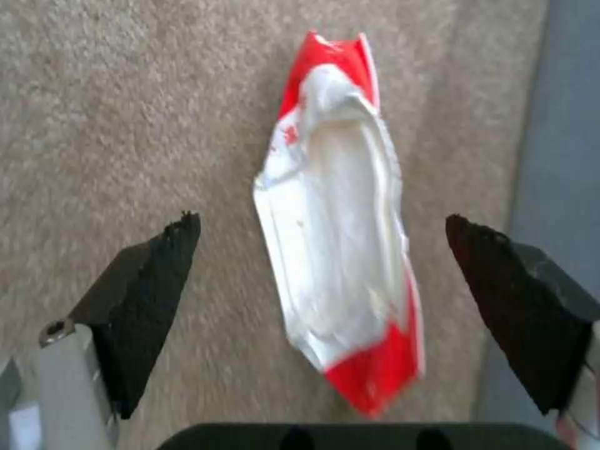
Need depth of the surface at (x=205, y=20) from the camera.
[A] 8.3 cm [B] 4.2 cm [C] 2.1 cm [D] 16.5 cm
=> [D]
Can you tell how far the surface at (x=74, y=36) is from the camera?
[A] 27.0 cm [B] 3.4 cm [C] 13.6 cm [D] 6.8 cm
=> [C]
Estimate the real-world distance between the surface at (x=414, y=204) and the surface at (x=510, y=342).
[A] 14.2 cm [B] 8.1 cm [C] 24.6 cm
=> [A]
